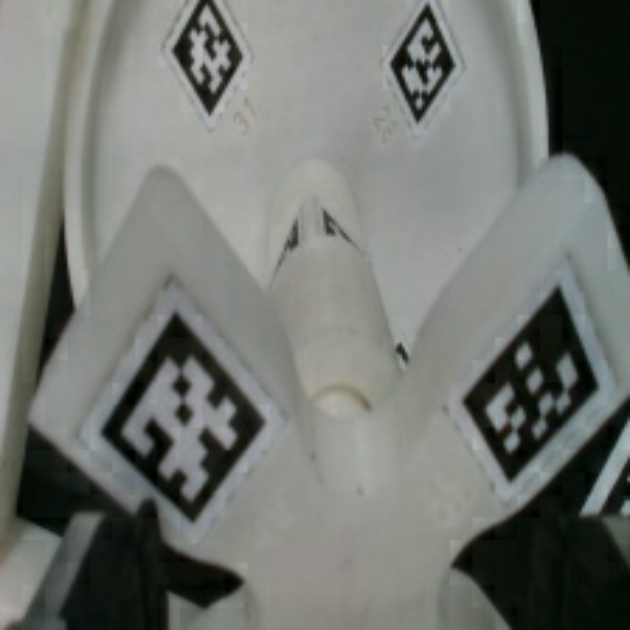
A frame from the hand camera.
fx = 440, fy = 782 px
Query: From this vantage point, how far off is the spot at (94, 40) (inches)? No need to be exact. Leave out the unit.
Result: 6
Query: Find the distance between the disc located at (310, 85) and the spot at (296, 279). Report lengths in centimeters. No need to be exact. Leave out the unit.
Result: 8
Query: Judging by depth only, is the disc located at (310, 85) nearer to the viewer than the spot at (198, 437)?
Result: No
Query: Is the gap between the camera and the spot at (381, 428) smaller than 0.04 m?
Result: No
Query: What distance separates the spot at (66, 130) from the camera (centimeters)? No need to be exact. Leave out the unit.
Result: 17
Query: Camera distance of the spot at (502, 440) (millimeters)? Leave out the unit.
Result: 85
